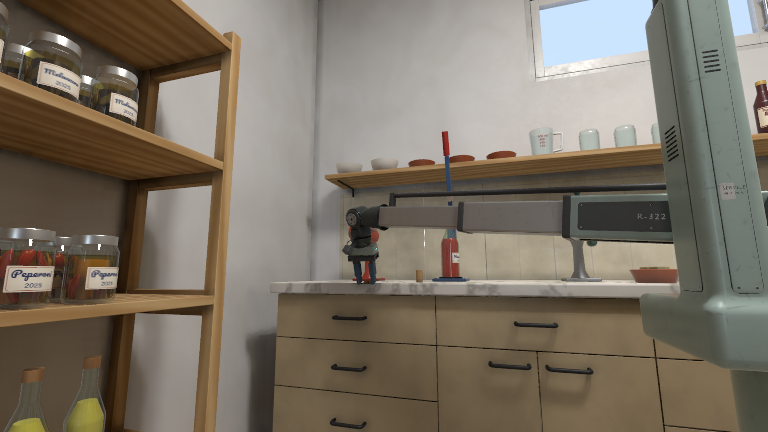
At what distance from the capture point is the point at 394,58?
2039mm

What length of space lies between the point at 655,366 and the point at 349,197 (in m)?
1.467

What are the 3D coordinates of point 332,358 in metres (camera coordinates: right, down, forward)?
(-0.181, 0.500, 1.254)

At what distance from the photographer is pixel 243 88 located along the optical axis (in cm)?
153.6

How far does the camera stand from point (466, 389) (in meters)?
1.108

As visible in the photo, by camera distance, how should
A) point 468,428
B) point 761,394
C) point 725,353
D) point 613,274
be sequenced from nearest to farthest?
point 725,353 < point 761,394 < point 468,428 < point 613,274

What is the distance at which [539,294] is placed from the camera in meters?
1.064

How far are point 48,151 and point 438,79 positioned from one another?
1.658 meters

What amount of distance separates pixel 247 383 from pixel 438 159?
53.37 inches

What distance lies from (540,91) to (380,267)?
3.903 feet

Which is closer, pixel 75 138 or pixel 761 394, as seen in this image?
pixel 761 394

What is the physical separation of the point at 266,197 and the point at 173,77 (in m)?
0.676

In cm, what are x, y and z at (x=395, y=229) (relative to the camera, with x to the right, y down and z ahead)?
(6.0, 7.1, 187.7)

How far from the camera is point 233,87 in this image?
984mm

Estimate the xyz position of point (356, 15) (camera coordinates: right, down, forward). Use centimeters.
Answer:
(-16.6, -121.1, 216.2)

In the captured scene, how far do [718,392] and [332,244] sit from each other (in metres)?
1.589

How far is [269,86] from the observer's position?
171.8 cm

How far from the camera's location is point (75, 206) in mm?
898

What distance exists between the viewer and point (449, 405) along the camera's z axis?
111.6cm

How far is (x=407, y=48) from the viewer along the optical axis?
79.65 inches

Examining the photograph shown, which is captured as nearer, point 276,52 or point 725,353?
point 725,353

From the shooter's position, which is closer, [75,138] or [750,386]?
[750,386]

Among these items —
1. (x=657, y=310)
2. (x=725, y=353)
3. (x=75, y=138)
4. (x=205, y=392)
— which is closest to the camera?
(x=725, y=353)
